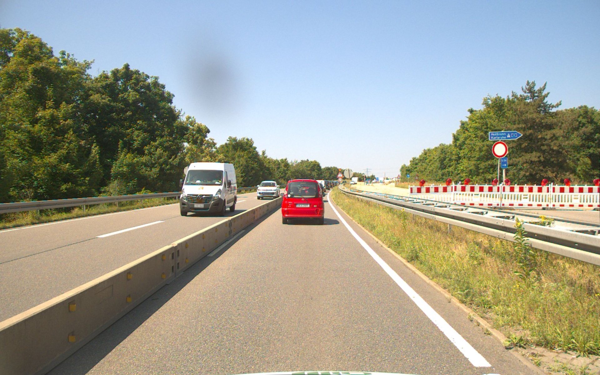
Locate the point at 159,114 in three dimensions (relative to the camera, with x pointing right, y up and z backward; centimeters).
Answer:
(-1411, 647, -4895)

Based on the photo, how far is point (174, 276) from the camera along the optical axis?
314 inches

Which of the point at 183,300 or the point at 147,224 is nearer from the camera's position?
the point at 183,300

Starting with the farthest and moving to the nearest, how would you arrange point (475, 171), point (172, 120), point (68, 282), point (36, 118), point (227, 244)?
point (475, 171) → point (172, 120) → point (36, 118) → point (227, 244) → point (68, 282)

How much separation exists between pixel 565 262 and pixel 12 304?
7132 mm

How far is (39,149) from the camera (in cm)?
3010

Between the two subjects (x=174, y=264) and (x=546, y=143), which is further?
(x=546, y=143)

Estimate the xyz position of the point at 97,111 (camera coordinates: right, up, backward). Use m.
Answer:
(-19.33, 6.49, -47.13)

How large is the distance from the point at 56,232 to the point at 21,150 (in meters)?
16.4

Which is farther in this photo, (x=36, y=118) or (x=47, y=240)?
(x=36, y=118)

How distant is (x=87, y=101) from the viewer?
49299 mm

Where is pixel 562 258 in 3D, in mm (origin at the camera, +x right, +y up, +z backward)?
(3559, -979, -6981)

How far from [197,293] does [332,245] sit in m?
5.96

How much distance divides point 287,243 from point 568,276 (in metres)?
7.86

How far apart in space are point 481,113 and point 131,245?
5529 cm

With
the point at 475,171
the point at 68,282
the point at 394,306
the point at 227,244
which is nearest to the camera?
the point at 394,306

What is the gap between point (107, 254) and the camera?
1084 centimetres

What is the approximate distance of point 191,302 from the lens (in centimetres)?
657

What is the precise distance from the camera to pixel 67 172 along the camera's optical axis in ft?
96.5

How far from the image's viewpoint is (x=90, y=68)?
4836 cm

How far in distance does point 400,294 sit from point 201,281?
3.07m

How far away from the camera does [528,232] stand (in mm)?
7045

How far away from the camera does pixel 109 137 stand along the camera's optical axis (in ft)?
149
